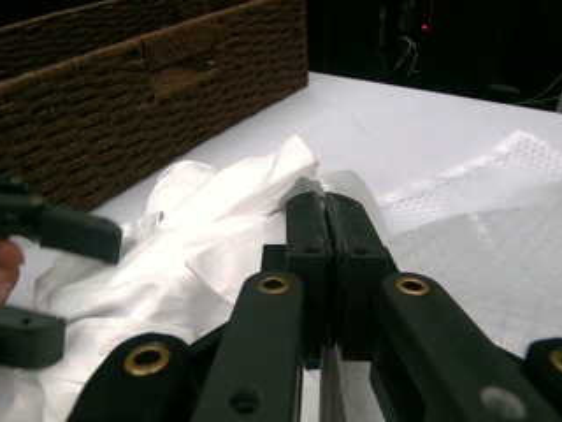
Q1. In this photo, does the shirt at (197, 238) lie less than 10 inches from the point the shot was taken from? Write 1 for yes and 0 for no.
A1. 1

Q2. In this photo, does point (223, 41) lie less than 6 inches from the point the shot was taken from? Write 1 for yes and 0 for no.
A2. 0

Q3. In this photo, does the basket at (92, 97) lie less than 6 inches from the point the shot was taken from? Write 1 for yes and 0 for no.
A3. 0

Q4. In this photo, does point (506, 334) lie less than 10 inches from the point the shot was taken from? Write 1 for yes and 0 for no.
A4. 1

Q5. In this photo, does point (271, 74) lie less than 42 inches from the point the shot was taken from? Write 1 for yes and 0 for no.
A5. 1

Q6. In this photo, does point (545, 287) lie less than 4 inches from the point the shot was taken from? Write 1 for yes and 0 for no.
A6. 0

